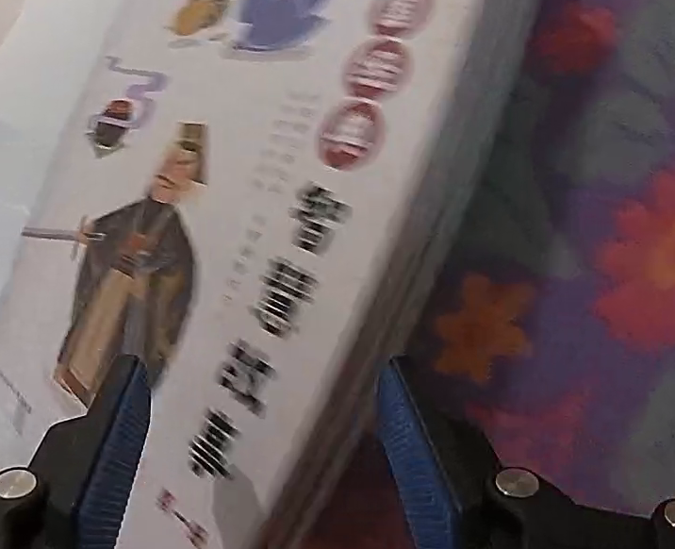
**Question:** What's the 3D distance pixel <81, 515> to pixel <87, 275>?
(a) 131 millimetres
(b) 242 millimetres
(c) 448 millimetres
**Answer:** a

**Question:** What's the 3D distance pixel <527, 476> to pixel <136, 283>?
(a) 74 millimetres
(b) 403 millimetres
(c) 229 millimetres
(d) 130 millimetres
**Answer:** d

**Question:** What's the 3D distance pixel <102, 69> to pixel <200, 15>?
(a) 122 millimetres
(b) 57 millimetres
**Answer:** b

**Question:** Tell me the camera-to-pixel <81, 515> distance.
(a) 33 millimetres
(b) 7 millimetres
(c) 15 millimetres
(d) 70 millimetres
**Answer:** d

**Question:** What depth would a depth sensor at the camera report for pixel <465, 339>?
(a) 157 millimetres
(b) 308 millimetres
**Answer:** a

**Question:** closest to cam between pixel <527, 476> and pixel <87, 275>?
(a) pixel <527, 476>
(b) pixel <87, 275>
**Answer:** a

